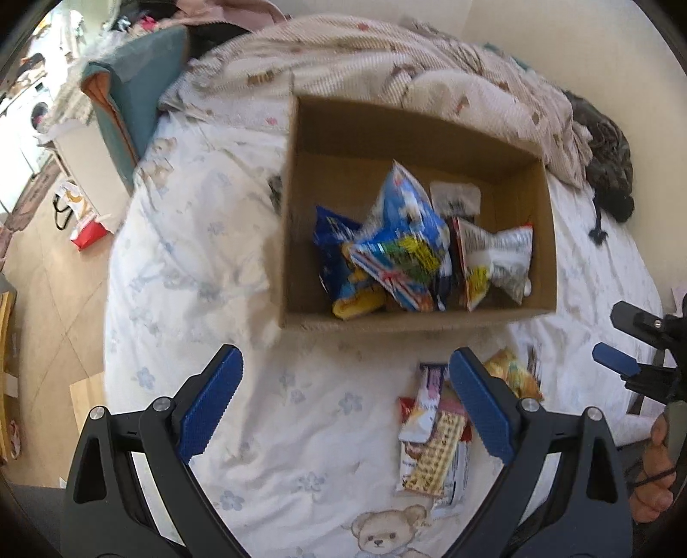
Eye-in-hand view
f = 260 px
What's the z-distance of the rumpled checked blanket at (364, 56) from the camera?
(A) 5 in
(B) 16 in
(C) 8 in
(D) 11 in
(B) 16 in
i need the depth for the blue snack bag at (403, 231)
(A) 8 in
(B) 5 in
(A) 8 in
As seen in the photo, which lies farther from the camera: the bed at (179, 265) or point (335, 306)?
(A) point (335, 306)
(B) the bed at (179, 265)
(B) the bed at (179, 265)
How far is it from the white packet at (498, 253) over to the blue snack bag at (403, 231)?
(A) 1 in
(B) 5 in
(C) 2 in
(B) 5 in
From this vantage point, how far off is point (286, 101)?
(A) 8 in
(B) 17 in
(B) 17 in
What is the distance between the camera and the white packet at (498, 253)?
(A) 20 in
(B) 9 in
(B) 9 in
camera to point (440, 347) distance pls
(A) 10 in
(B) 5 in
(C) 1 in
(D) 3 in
(A) 10 in
